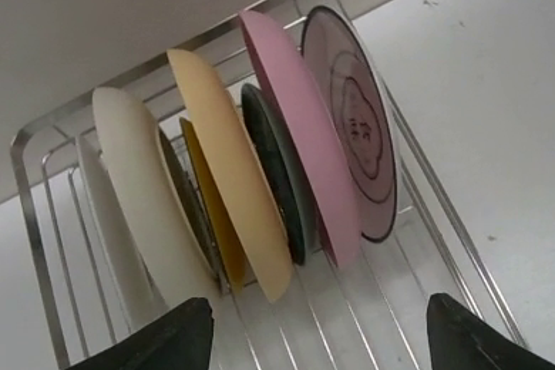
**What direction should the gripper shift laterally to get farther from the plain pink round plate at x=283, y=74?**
right

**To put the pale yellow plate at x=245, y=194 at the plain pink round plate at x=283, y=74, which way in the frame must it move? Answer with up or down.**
up

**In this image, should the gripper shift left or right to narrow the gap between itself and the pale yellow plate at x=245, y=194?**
left

